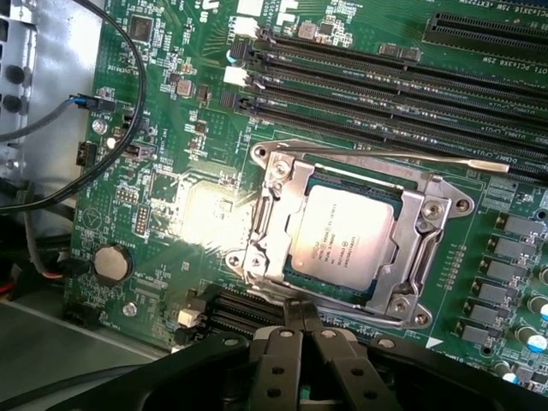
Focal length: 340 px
How far back from the lens is the spot at pixel (86, 147) (cm)?
Answer: 17.4
How far back from the lens is the spot at pixel (449, 137) (cm)?
Answer: 14.2
How far back from the lens is the spot at pixel (381, 208) (cm)?
Answer: 14.8
How far back from the lens is the spot at pixel (134, 201) (cm)?
Answer: 17.8
How far back from the lens is the spot at pixel (383, 56) (cm)?
Answer: 14.3
How far back from the lens is the spot at pixel (253, 269) (cm)?
Answer: 16.5
How far apart are the spot at pixel (134, 201) and the spot at pixel (449, 137) in real space, point to point (cm)?
Answer: 15.5
Tell me if the spot at pixel (247, 175) is beyond 35 centimeters from the camera.
Answer: no
